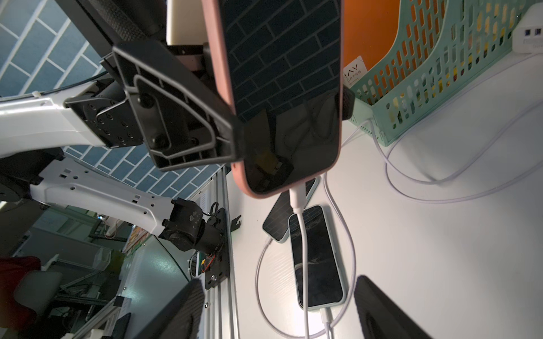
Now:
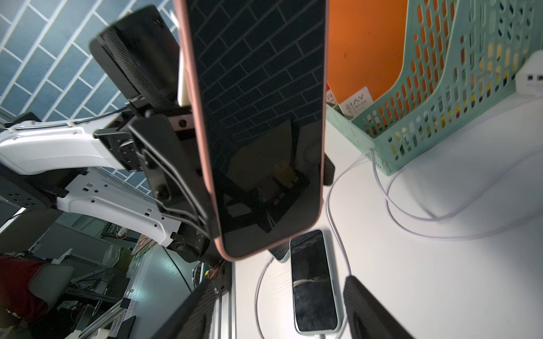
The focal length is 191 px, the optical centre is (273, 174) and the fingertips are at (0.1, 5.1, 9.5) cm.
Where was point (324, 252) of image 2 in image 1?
[325, 226]
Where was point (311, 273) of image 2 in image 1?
[312, 252]
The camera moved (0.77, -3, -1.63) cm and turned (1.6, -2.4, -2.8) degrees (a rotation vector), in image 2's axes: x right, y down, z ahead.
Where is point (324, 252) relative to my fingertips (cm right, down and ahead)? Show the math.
Match in image 1: (325, 226)
Lens distortion: small, but non-square pixels can throw off triangulation
Depth by eye ≈ 33.5 cm
Right of the camera ≈ 9.0 cm
Down from the camera ≈ 12.6 cm
Offset = (right, down, depth) - fingertips = (9.0, 12.6, 33.5) - (0.1, 5.1, 9.5) = (8.9, 7.5, 24.0) cm
Between the fingers? no
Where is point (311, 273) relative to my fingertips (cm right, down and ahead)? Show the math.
Match in image 1: (312, 252)
Lens distortion: small, but non-square pixels can throw off triangulation
Depth by eye ≈ 32.6 cm
Right of the camera ≈ 6.5 cm
Down from the camera ≈ 15.7 cm
Offset = (right, down, depth) - fingertips = (6.5, 15.7, 32.6) - (0.1, 5.1, 9.5) = (6.4, 10.6, 23.1) cm
Between the fingers? no
